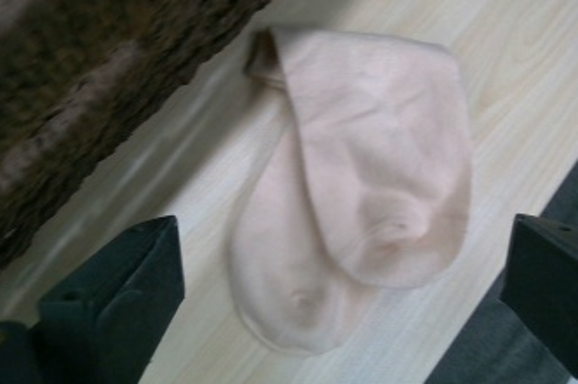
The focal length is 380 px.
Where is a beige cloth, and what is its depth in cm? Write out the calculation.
Pixel: (350, 228)
Endpoints: (337, 344), (371, 35)
Size in the image = √((371 − 337)² + (344 − 35)²) = 311 px
Physical size ≈ 16.2 cm
Depth = focal length × physical size ÷ size in the image = 380 × 16.2 ÷ 311 = 19.8 cm
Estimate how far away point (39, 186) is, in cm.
12.6
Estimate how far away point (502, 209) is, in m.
0.218
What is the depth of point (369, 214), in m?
0.198
